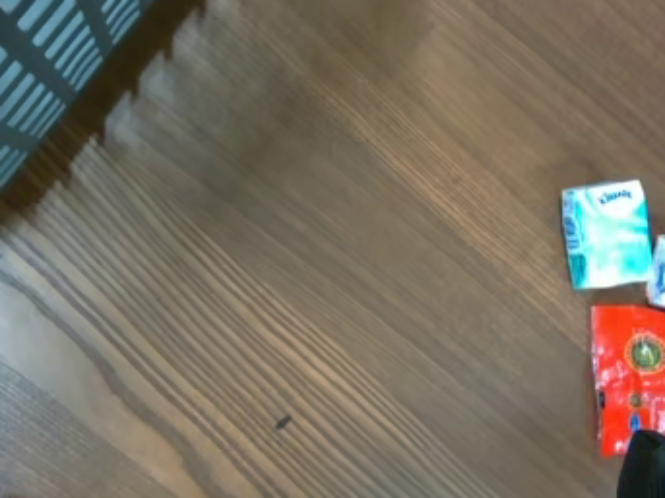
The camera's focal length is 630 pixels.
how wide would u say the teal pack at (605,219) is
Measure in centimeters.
~5.5 cm
